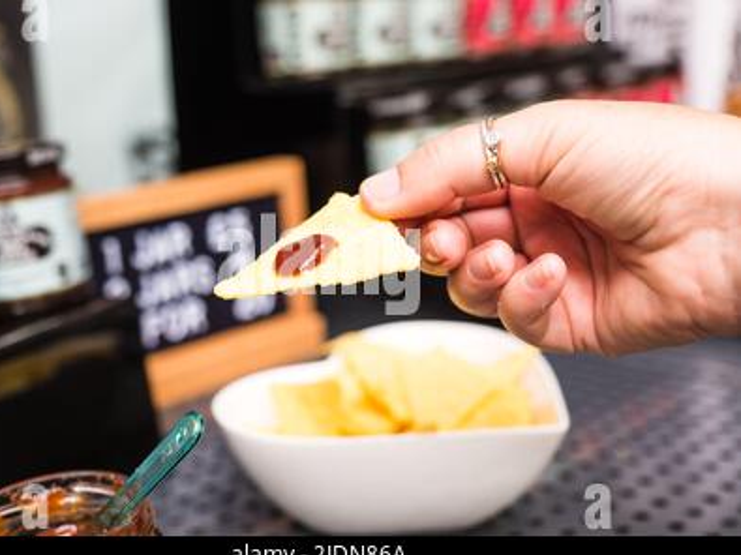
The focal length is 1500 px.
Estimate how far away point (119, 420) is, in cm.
74.4
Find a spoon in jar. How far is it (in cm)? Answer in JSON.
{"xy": [152, 471], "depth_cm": 55.4}
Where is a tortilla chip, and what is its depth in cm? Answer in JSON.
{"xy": [342, 261], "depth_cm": 57.8}
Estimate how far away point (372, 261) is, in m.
0.580
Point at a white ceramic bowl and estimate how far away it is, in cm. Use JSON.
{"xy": [394, 460], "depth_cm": 64.7}
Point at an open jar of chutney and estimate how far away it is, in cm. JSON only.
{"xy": [55, 509], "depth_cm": 58.7}
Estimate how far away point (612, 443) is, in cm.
78.2
